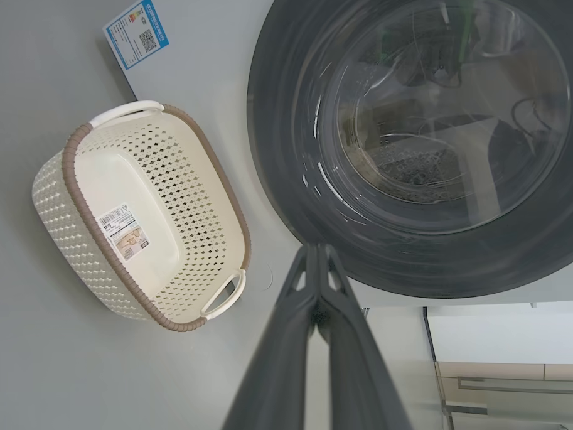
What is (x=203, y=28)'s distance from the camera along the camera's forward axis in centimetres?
41.4

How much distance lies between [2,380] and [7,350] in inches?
1.32

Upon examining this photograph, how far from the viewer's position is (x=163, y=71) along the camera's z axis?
0.46 meters

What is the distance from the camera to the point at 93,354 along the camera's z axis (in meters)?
0.47

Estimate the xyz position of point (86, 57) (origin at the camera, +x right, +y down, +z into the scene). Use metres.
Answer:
(-0.330, -0.261, 0.514)

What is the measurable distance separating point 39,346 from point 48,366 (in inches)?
1.15

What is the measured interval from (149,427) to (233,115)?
53.2 cm

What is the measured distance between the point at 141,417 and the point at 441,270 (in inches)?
21.07

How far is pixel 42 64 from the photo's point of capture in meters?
0.48

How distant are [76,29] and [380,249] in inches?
24.18

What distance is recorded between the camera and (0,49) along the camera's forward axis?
0.43 meters

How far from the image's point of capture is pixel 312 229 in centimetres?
48.3

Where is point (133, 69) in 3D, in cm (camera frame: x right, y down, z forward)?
(-23.5, -22.4, 48.0)

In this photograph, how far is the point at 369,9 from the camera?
0.34 m

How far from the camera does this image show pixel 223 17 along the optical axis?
397 mm

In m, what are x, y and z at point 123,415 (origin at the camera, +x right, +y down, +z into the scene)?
(-0.255, 0.317, 0.495)

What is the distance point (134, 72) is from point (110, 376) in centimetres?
47.3

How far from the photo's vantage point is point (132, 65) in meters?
0.48
